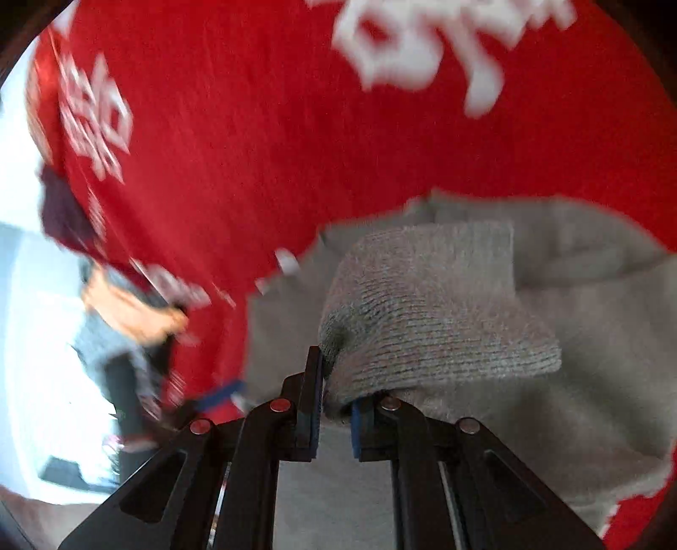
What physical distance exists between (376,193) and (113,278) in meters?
1.080

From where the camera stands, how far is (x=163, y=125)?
0.573 feet

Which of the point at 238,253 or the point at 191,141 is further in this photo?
the point at 238,253

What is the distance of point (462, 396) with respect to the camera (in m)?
0.118

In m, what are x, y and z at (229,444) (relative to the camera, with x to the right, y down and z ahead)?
(-0.032, 0.048, 0.066)

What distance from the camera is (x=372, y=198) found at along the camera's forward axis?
20.0cm

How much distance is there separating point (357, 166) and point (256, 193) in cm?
10.5

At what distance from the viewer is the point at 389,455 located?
69 millimetres

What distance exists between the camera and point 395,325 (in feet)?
0.321

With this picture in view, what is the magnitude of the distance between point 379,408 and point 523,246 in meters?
0.127

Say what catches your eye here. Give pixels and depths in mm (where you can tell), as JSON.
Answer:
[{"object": "blurred forearm", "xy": [126, 313], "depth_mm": 751}, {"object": "sleeve cuff", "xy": [427, 308]}]

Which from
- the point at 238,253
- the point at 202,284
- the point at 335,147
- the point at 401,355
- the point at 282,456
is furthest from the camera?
the point at 202,284

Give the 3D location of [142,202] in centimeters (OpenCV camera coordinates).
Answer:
(-29.1, -13.3, 30.8)

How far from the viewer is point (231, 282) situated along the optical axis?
1.469ft

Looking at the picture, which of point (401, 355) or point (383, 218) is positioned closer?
point (401, 355)

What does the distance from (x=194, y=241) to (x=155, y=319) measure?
2.086ft

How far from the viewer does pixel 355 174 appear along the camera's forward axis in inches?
7.18

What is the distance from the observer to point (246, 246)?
12.65 inches
